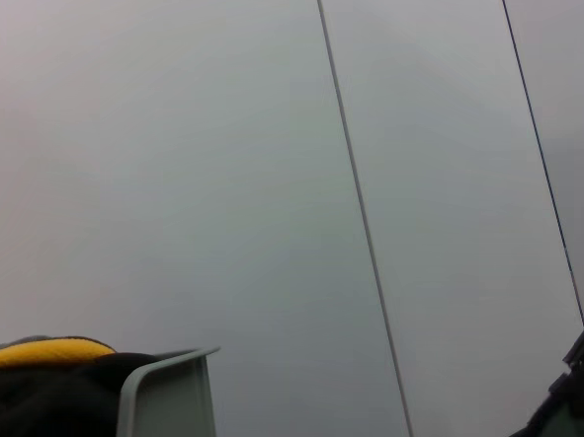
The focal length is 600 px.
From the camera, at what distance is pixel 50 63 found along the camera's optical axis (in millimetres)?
521

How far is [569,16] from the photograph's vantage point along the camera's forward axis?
2.974ft

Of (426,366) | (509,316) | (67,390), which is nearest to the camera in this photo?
(67,390)

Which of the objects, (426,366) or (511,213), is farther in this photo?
(511,213)

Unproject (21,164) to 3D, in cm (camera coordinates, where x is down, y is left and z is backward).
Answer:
(-4.5, 22.2, -49.4)

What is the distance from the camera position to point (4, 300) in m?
0.466

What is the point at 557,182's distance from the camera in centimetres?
93.0

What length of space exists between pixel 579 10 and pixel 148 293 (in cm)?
75.6

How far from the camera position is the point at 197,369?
0.954 feet

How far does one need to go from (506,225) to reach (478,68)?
23.2 centimetres

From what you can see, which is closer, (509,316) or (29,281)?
(29,281)

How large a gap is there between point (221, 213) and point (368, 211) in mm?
193

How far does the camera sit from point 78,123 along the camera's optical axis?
1.727 feet

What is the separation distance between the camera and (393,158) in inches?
29.25

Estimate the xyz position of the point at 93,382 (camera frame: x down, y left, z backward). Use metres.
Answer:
(0.074, 0.090, -0.272)

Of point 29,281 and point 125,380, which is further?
point 29,281

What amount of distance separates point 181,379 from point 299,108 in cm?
43.8

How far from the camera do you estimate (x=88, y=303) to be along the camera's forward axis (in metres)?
0.501

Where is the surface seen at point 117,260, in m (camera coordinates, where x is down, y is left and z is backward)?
(0.037, 0.152, -0.522)

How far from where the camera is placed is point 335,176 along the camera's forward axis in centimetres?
68.2

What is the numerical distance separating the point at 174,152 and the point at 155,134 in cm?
2.4

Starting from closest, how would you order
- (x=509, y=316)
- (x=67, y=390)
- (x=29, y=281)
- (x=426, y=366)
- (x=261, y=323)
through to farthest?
(x=67, y=390), (x=29, y=281), (x=261, y=323), (x=426, y=366), (x=509, y=316)

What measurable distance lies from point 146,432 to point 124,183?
32.3cm
